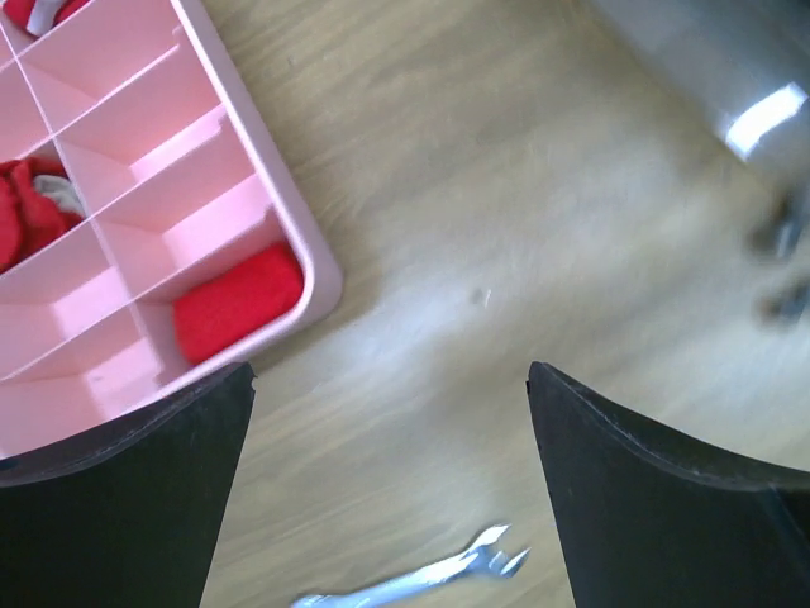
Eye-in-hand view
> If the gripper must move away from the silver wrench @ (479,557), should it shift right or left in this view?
left
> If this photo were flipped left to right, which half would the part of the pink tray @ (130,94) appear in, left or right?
right
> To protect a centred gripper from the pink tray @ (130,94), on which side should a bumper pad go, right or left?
left
